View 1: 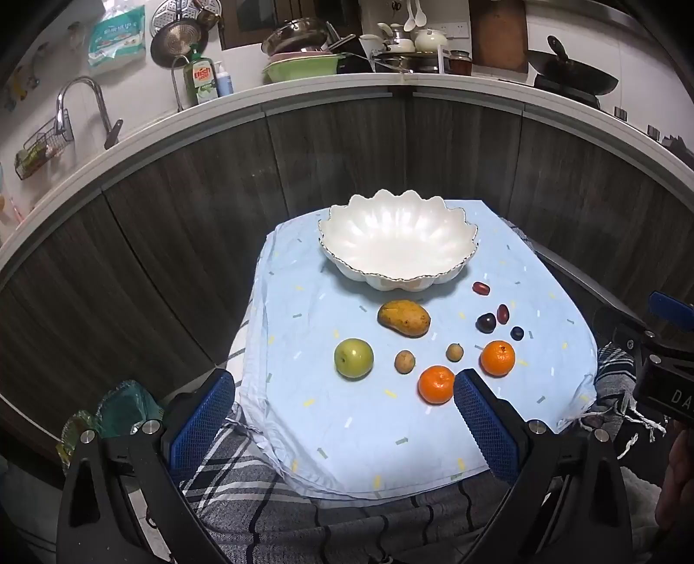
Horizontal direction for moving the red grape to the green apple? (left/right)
left
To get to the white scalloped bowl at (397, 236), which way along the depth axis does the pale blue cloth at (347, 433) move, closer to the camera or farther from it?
farther
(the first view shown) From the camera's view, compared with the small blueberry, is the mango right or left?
left
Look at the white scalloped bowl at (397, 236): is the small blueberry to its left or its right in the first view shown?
right
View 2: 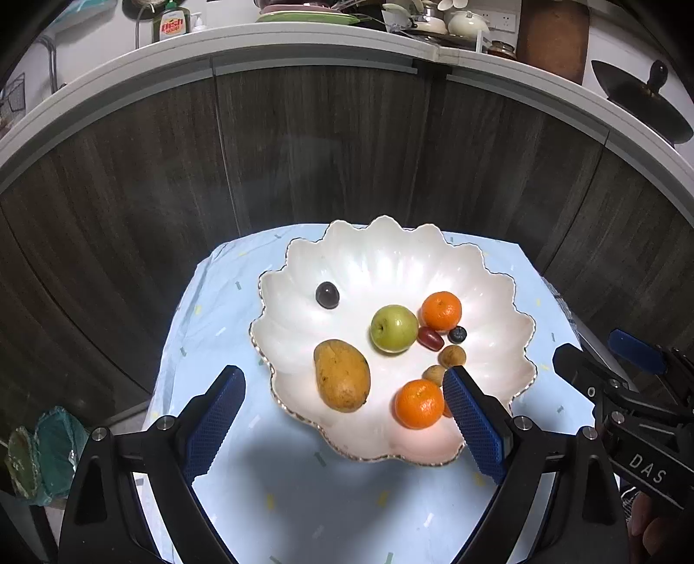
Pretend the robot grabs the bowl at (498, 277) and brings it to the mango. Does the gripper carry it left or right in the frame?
left
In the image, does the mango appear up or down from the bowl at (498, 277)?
down
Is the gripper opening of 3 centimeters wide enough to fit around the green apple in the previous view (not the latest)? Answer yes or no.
No.
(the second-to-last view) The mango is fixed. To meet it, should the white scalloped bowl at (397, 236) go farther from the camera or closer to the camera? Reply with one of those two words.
closer
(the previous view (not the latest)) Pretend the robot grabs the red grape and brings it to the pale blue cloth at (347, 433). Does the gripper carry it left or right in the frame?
left
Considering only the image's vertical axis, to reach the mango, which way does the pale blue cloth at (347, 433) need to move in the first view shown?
up
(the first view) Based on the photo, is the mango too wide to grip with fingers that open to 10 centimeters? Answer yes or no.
No.
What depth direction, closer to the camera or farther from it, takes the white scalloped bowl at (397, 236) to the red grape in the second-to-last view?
closer
